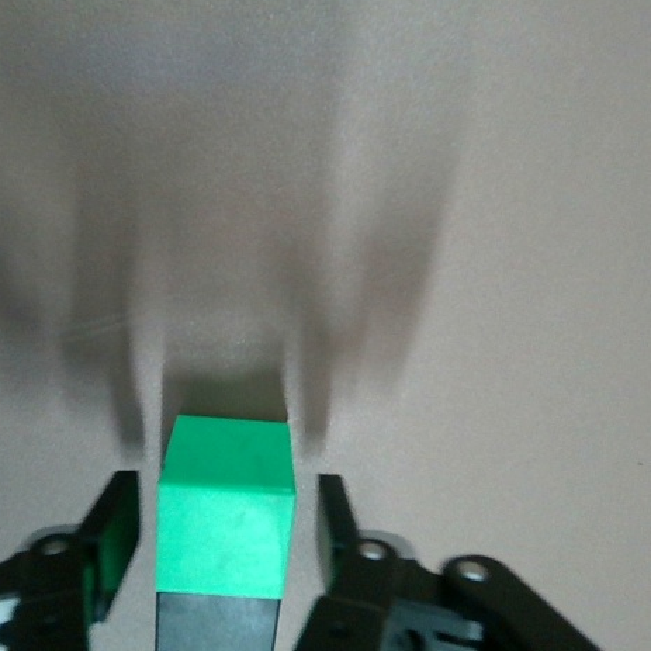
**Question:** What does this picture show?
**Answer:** It shows a green block and a dark grey block between the open black jaws of a gripper, over a plain greyish surface.

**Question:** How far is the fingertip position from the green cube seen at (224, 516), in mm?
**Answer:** approximately 35 mm

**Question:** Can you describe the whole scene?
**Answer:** A camera looks past two black gripper jaws at a plain grey-beige surface. Between the jaws are a bright green block and, at the bottom edge of the view, a dark grey block. Soft shadows stretch across the surface toward the top of the picture.

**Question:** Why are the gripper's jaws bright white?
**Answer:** They aren't; they're black.

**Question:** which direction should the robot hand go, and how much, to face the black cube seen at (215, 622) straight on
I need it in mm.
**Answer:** left: 2 mm and down: 17 mm

